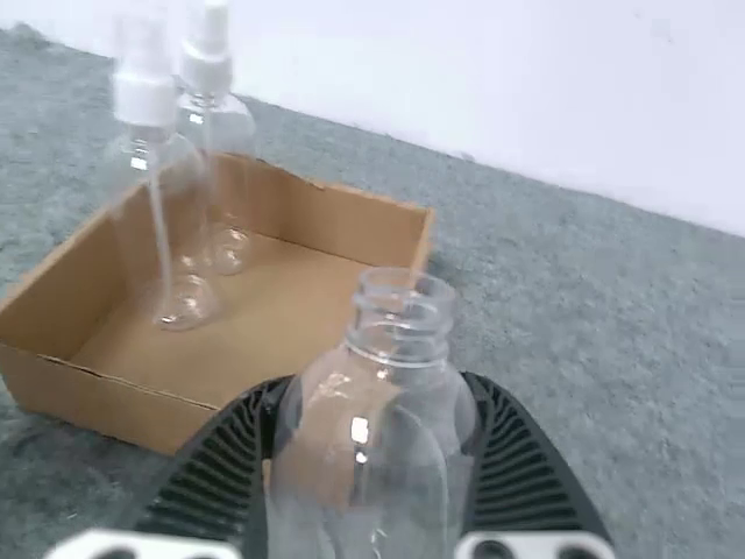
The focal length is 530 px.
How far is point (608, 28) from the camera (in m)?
0.316
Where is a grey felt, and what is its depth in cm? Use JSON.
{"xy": [596, 309], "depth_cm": 28.8}
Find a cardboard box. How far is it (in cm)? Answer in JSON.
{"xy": [94, 334], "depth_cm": 24.8}
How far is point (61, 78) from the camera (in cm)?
41.3
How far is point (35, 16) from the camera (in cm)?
43.0
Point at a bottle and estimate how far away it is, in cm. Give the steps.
Position in the image: (376, 422)
Opposite edges: (279, 409), (475, 424)
Apparent size = sqrt((475 - 279)^2 + (424 - 409)^2) = 197 px
Actual size: about 4.2 cm
Depth = focal length * actual size / apparent size = 530 * 4.2 / 197 = 11.3 cm
